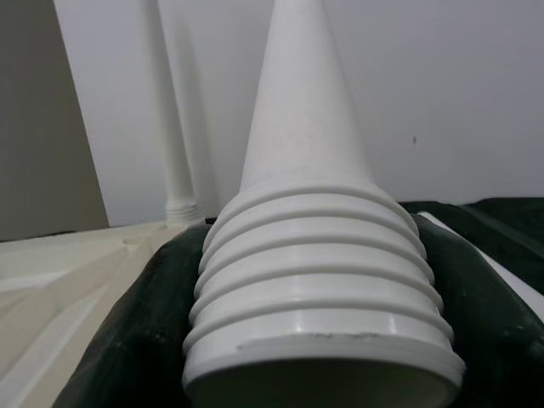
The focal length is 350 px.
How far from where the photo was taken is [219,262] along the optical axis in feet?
0.201

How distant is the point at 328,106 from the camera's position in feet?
0.275

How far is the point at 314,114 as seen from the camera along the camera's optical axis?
0.265ft

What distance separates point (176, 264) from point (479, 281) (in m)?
0.058

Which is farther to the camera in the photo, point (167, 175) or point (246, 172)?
point (167, 175)

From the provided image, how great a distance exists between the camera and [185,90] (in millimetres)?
504

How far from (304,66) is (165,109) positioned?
1.269ft

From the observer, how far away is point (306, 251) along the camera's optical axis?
56mm

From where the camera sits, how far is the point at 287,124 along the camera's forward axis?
0.261 ft

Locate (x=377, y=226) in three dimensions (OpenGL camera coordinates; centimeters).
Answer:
(1.9, -0.5, -6.1)

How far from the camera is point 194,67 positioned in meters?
0.496

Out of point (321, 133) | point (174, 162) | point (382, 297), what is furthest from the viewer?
point (174, 162)

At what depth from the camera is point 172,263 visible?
70 millimetres

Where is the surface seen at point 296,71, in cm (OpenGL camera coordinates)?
(0.7, 3.5, -9.3)

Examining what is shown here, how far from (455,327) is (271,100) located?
0.065 m

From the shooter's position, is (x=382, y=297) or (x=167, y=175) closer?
(x=382, y=297)

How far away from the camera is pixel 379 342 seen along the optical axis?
0.051 m

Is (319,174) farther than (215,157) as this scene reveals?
No

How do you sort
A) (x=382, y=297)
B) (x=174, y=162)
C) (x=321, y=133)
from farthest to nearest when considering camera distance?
(x=174, y=162), (x=321, y=133), (x=382, y=297)

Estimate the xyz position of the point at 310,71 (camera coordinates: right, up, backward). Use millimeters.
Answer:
(11, 34, -92)

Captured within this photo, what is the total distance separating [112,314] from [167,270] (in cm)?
1.2

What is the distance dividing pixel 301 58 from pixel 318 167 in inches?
1.65

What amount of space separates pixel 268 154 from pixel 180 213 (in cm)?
39.6
